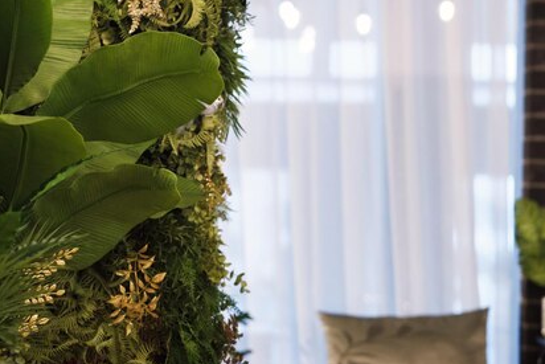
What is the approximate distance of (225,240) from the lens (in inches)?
227

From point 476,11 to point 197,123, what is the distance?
8.31 feet

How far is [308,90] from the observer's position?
229 inches

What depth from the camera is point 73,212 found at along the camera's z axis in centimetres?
325

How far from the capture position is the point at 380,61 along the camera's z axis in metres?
5.85

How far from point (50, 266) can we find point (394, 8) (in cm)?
340

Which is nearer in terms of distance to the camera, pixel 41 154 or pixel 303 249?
pixel 41 154

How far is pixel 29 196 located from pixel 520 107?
3457mm

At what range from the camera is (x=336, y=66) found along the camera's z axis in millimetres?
5845

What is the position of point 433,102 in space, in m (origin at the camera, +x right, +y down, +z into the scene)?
(0.77, -0.38, 5.85)

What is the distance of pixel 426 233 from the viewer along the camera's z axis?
5.84 meters

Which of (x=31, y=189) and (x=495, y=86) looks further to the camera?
(x=495, y=86)

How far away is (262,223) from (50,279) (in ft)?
8.14

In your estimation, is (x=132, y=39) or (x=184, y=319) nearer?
(x=132, y=39)

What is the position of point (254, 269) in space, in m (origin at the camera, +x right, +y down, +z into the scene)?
(-0.08, 0.41, 5.77)

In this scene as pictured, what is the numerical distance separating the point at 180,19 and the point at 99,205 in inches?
29.0

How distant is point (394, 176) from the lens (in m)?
5.81

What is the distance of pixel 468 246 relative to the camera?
583 centimetres

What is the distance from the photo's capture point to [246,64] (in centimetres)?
580

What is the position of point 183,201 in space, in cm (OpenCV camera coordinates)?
(-26, 6, 359)

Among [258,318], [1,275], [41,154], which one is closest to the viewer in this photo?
[1,275]

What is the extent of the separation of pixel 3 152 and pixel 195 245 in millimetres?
934

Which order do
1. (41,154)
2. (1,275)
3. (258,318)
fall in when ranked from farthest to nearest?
1. (258,318)
2. (41,154)
3. (1,275)
